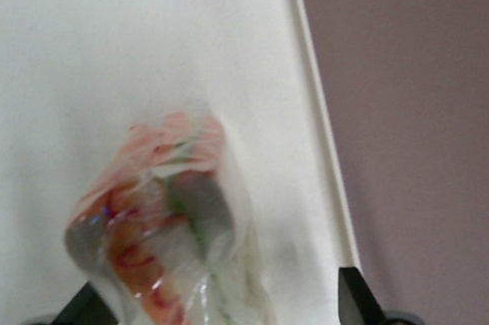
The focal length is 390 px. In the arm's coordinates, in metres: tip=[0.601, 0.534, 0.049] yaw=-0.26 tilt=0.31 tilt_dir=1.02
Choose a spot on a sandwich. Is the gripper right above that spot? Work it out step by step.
Sandwich: pixel (172, 240)
Where the gripper would land: (232, 272)
Gap right in the picture ≈ -0.020 m
Gap up in the picture ≈ 0.015 m
Picture right, in the arm's axes = (cos(yaw), sin(yaw)) = (cos(-0.26), sin(-0.26)) = (0.966, -0.257)
Picture up, in the arm's axes = (-sin(yaw), cos(yaw)) = (0.257, 0.966)
Move = gap right × picture right + gap up × picture up = -0.020 × (0.966, -0.257) + 0.015 × (0.257, 0.966) = (-0.015, 0.020) m
Target = tip + move = (0.601, 0.534) + (-0.015, 0.020) = (0.586, 0.554) m
Distance to move = √((-0.015)² + 0.020²) = 0.025 m
Lined up (within 0.02 m)? 0.025 ≥ 0.02, so no
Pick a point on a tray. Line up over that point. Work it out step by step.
Tray: pixel (51, 29)
Where the gripper would land: (232, 272)
Gap right in the picture ≈ -0.099 m
Gap up in the picture ≈ 0.125 m
Picture right, in the arm's axes = (cos(yaw), sin(yaw)) = (cos(-0.26), sin(-0.26)) = (0.966, -0.257)
Picture up, in the arm's axes = (-sin(yaw), cos(yaw)) = (0.257, 0.966)
Move = gap right × picture right + gap up × picture up = -0.099 × (0.966, -0.257) + 0.125 × (0.257, 0.966) = (-0.064, 0.146) m
Target = tip + move = (0.601, 0.534) + (-0.064, 0.146) = (0.537, 0.680) m
Distance to move = √((-0.064)² + 0.146²) = 0.159 m
Already lined up (within 0.02 m)? 0.159 ≥ 0.02, so no
